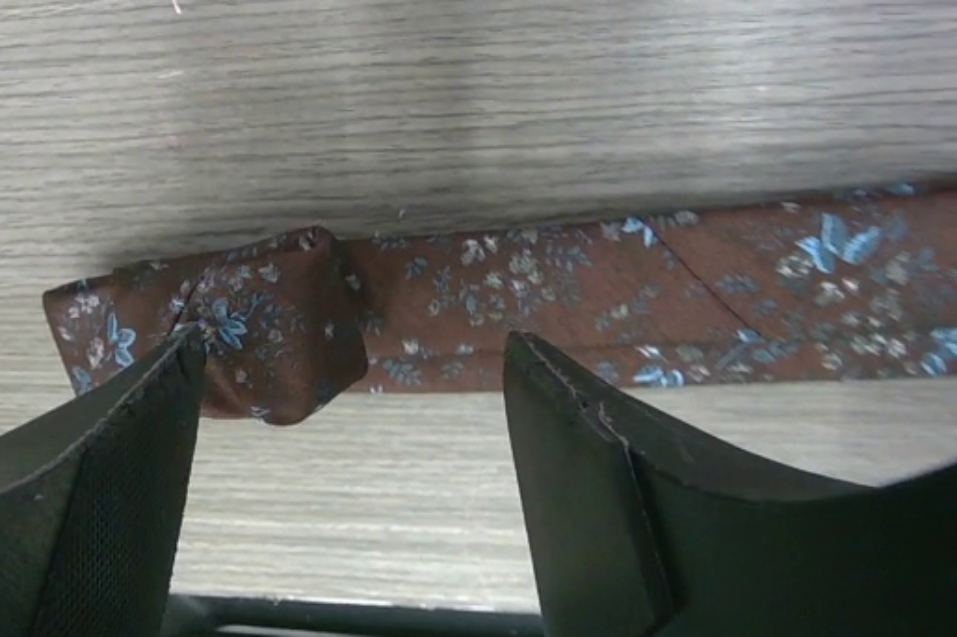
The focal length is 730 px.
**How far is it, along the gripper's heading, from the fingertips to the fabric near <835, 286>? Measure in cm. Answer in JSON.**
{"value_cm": 1.2}

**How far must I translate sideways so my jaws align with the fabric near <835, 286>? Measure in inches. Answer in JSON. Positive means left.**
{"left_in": -4.0}

